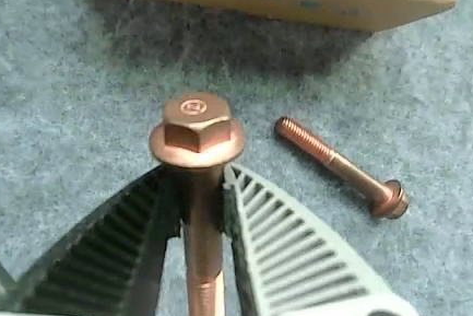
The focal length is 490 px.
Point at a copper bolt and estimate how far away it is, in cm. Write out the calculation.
Location: (388, 199)
Edges: (294, 120), (403, 213)
Apparent size = sqrt((403 - 294)^2 + (213 - 120)^2) = 143 px
True size: about 6.9 cm
Depth = focal length * true size / apparent size = 490 * 6.9 / 143 = 23.6 cm
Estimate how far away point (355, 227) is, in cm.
24.2
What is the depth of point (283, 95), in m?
0.24
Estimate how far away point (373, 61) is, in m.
0.26
